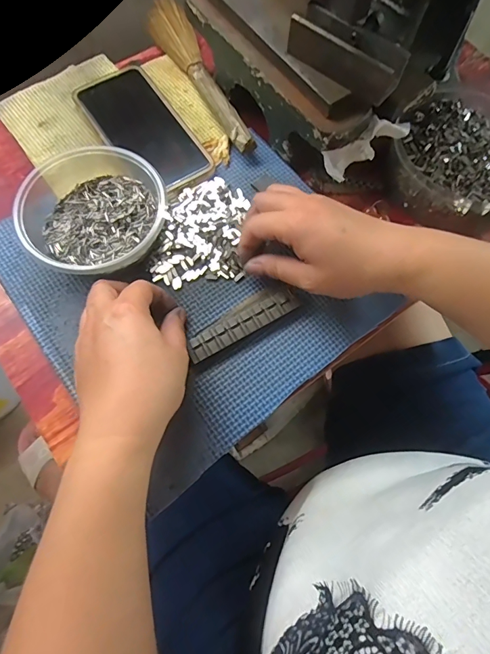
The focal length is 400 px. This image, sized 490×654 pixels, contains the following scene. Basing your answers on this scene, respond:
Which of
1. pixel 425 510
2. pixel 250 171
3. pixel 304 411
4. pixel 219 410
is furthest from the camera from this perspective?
pixel 304 411

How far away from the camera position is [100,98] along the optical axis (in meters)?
0.399

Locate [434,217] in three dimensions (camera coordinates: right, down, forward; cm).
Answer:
(17.2, -9.9, 36.3)

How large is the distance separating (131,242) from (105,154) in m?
0.075

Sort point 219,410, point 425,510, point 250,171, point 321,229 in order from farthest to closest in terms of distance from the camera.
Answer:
point 250,171, point 219,410, point 321,229, point 425,510

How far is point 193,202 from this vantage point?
14.29 inches

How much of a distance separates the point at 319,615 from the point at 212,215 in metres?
0.298

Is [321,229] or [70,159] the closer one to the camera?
[321,229]

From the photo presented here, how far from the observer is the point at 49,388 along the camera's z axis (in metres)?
0.318

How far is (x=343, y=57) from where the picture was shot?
11.87 inches

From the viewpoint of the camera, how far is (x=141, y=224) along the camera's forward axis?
1.087ft

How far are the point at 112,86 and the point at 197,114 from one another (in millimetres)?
90

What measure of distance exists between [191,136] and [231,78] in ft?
0.224

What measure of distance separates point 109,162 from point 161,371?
0.197 metres

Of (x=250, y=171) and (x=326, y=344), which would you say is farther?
(x=250, y=171)

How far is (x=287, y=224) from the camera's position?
0.280 metres

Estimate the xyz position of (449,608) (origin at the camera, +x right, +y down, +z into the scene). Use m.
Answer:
(0.085, 0.118, 0.167)

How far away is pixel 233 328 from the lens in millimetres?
318

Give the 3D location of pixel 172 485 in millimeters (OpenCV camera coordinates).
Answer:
(-53, 115, 292)

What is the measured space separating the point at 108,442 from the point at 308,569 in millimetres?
151

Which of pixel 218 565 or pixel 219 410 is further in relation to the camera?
pixel 218 565

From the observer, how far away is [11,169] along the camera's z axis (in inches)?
15.37

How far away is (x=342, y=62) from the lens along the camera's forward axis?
1.002 ft
